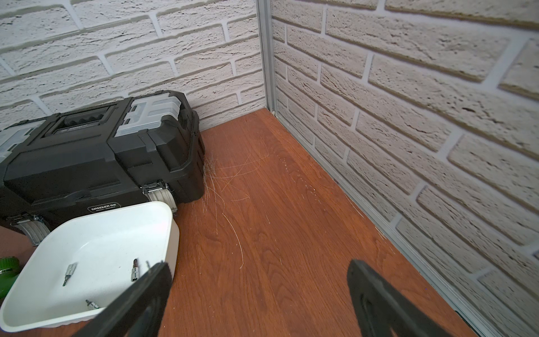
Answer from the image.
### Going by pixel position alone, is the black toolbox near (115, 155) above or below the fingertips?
The black toolbox near (115, 155) appears above the fingertips in the image.

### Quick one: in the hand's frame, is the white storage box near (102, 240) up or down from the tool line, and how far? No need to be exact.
Move 21 centimeters down.

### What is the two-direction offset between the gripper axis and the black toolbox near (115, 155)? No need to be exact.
You'd move 25 centimeters to the left and 4 centimeters down.

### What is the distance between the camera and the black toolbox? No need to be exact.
32 centimeters from the camera.

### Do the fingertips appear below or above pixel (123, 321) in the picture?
In the picture, the fingertips are above pixel (123, 321).

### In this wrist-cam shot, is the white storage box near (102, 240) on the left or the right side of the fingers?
Pretty sure it's left.

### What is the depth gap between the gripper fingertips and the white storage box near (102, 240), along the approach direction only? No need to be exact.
About 22 centimeters along the axis.

